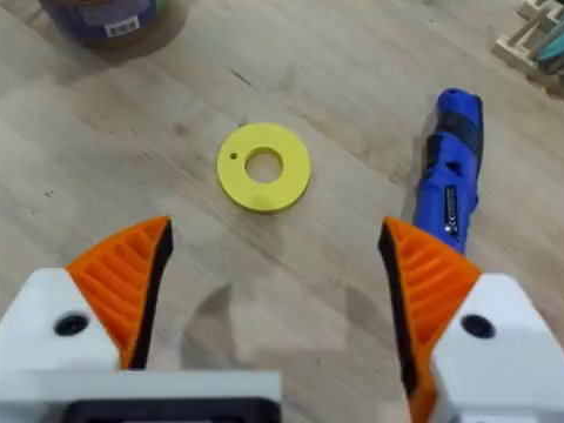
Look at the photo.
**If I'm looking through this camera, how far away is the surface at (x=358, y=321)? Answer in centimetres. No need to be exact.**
40 centimeters, roughly.

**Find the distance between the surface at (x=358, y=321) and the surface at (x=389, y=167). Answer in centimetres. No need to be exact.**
About 16 centimeters apart.

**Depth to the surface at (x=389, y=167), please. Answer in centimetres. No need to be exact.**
It's roughly 44 centimeters from the lens.

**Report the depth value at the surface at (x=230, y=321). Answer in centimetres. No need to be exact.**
38 centimeters from the camera.

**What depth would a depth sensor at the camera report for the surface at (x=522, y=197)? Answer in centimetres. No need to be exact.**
It's 45 centimeters away.

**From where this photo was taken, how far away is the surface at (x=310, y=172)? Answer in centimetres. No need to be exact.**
The depth is 43 centimeters.

